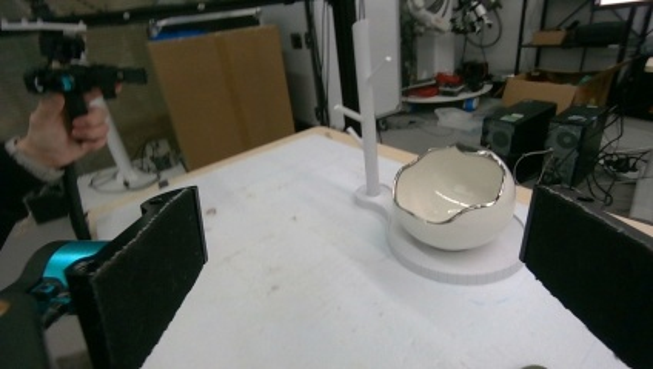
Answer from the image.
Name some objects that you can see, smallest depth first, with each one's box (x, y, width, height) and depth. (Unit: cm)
1. white ceramic bowl: [393, 146, 123, 105], 41.6 cm
2. black computer case: [542, 106, 66, 80], 152.1 cm
3. black computer case: [481, 100, 75, 83], 157.3 cm
4. cardboard box: [148, 25, 146, 144], 195.8 cm
5. cardboard box: [502, 62, 126, 52], 213.2 cm
6. cardboard box: [531, 31, 36, 15], 266.3 cm

